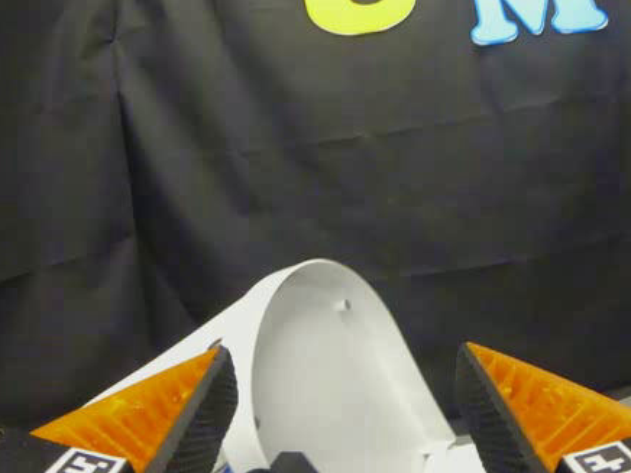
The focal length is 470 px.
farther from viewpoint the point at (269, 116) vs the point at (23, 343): The point at (269, 116).
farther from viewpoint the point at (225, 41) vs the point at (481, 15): The point at (225, 41).
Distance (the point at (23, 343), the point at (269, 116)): 84.8 centimetres.
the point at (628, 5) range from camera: 86.7 centimetres.
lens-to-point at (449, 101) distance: 102.4 centimetres.
